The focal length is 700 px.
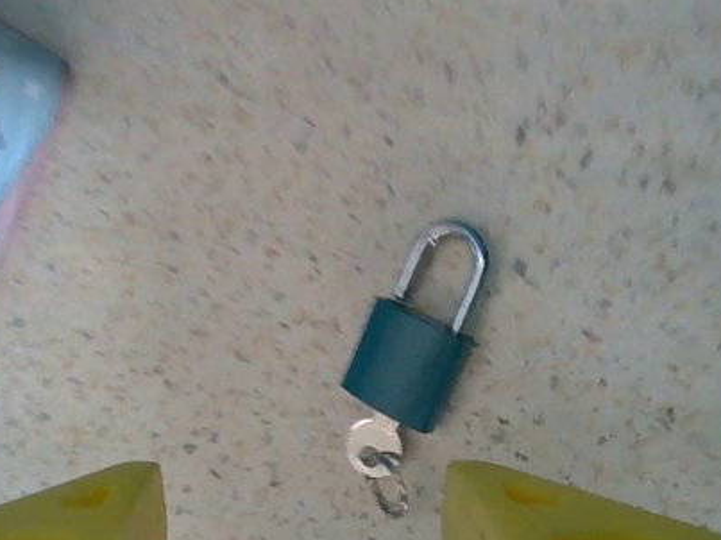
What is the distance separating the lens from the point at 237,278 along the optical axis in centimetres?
20.5

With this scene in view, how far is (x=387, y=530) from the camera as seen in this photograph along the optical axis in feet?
0.572

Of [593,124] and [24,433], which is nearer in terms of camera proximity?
[593,124]

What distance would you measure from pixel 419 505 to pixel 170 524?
82 millimetres

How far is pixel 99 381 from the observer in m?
0.230

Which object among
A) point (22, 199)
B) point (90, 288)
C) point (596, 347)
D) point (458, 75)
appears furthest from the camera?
point (22, 199)

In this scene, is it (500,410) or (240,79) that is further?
(240,79)

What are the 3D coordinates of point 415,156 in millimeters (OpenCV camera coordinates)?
(14, -29, 180)

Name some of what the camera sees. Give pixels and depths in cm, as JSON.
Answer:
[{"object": "padlock", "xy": [410, 358], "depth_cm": 16.3}, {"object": "key", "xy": [373, 447], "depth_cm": 17.7}]

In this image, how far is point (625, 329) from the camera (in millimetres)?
152

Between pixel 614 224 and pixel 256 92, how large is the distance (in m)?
0.110

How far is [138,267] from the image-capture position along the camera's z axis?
0.226 meters

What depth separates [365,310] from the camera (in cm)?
18.3

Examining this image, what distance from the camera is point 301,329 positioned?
192mm

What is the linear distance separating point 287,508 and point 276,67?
0.413ft

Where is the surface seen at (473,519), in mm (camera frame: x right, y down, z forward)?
(13, 29, 86)

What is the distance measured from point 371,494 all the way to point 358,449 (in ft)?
0.037

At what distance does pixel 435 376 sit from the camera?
6.36 inches
